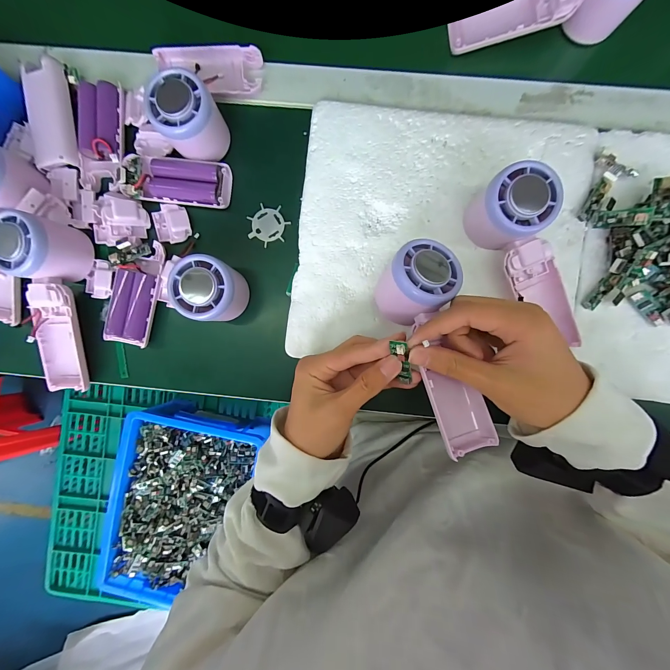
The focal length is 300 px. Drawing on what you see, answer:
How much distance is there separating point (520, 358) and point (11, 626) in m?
2.062

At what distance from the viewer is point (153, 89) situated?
0.248m

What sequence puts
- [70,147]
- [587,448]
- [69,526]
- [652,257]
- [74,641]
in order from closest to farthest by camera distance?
[587,448] → [652,257] → [70,147] → [69,526] → [74,641]

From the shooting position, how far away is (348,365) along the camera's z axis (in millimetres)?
244

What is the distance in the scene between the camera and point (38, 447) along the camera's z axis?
0.806 meters

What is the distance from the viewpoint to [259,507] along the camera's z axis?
0.267m

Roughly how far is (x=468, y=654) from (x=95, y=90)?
1.696ft

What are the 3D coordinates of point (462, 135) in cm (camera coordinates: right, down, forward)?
(12.1, -18.9, 28.1)

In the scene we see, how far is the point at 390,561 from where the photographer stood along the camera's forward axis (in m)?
0.216

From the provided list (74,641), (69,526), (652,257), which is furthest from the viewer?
(74,641)

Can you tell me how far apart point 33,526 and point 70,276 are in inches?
60.03

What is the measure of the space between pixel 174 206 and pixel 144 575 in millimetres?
654

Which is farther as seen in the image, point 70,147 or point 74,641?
point 74,641

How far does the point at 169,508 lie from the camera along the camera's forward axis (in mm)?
555

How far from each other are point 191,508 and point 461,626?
0.536 meters

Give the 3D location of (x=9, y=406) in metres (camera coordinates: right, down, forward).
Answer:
(-1.137, 0.252, 1.036)

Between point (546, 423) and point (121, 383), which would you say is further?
point (121, 383)

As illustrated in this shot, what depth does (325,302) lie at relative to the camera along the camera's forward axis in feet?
0.955

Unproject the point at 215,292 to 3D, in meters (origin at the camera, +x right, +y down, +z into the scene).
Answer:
(-0.102, -0.036, 0.252)

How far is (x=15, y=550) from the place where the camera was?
117.4 cm

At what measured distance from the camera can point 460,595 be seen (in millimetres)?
186

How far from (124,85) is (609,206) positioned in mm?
480
